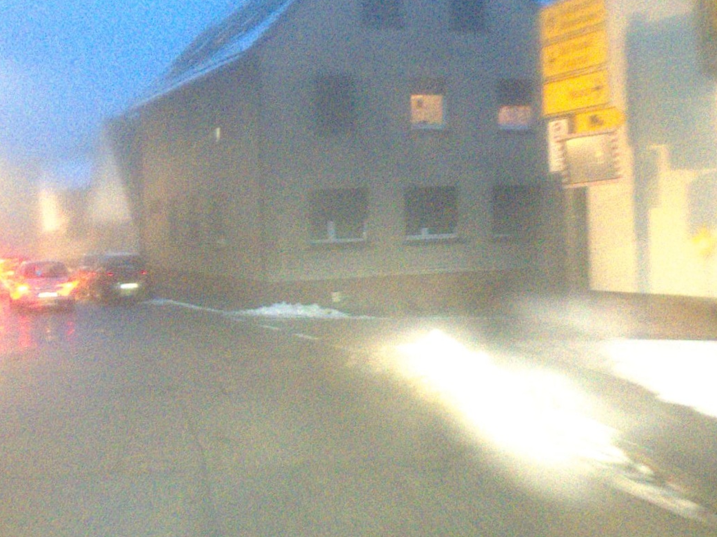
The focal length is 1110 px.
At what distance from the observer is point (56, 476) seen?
801 cm

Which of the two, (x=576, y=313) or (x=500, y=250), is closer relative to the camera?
(x=576, y=313)

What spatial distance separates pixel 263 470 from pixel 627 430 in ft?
10.2

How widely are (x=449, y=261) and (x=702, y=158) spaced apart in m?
17.0

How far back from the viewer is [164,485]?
7.69m

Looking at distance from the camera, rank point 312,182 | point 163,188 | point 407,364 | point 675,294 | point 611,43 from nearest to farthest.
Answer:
point 407,364
point 611,43
point 675,294
point 312,182
point 163,188

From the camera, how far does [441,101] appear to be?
32140mm

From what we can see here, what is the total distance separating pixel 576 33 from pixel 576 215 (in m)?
2.49

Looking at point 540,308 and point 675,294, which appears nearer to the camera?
point 675,294

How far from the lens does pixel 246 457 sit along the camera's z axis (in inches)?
344

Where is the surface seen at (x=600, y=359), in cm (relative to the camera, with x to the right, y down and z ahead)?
(288, 103, 1316)

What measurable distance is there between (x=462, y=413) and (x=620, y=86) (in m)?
7.55

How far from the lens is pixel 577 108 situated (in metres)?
15.8

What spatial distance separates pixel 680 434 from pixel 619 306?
8.44 meters

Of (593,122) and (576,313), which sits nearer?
(593,122)

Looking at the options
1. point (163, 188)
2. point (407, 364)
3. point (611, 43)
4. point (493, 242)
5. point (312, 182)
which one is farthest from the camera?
point (163, 188)

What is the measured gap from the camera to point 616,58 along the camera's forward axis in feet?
49.0

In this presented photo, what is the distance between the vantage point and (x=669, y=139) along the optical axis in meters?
15.9

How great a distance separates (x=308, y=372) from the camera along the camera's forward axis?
1523cm

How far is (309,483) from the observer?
7677mm

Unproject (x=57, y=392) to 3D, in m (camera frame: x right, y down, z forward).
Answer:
(-3.47, 1.37, 12.97)

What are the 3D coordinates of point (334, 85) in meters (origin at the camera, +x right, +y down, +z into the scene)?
(-0.65, -4.80, 30.63)

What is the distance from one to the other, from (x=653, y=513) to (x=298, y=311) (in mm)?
22095
